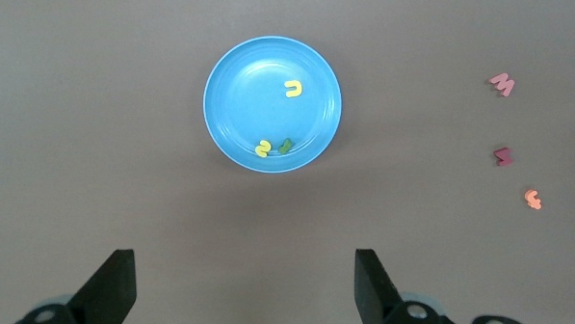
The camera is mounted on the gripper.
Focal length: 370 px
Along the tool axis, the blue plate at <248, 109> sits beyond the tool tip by 40 centimetres.
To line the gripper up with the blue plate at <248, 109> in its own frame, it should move 2 centimetres to the left and 4 centimetres up.
